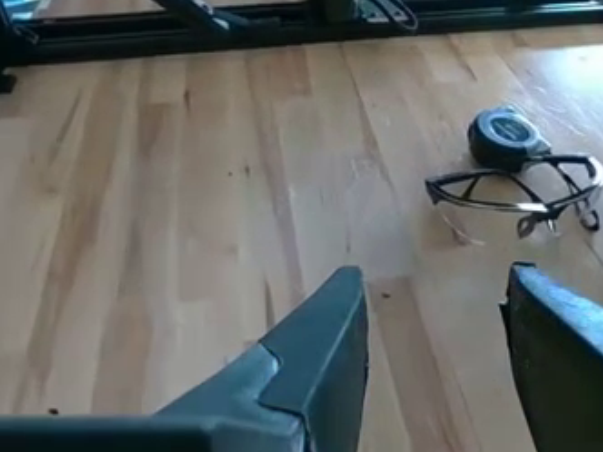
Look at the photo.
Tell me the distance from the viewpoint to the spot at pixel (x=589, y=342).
7.0 cm

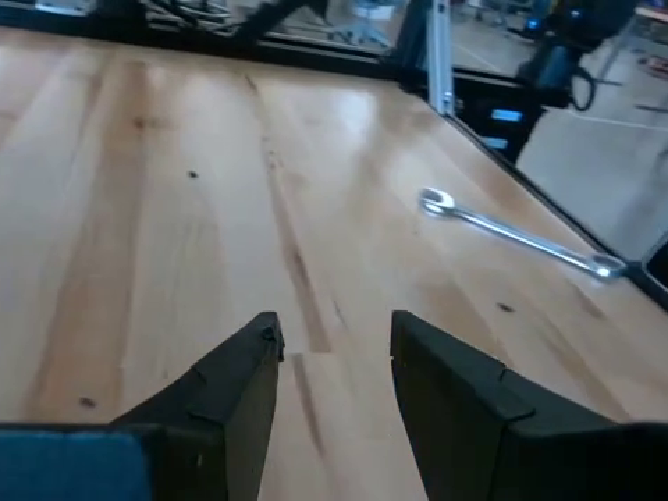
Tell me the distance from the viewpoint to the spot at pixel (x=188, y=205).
26.7 cm

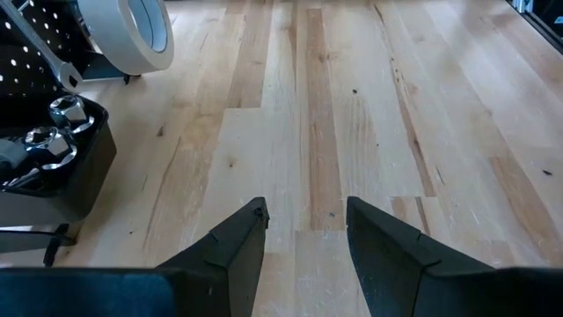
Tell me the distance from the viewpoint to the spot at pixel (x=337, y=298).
21.3 cm

